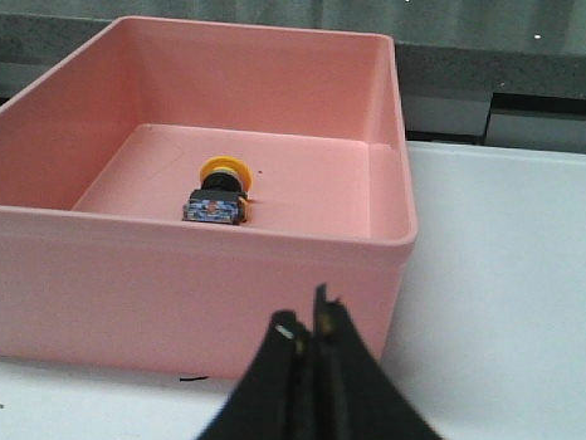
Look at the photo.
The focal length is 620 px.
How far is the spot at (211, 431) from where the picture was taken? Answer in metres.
0.077 m.
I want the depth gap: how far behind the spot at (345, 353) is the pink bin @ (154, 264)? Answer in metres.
0.197 m farther.
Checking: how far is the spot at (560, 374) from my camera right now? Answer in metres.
I'd estimate 0.353 m.
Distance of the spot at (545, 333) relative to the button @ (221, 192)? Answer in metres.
They're about 0.226 m apart.
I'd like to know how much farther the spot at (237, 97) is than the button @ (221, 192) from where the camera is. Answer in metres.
0.136 m behind.
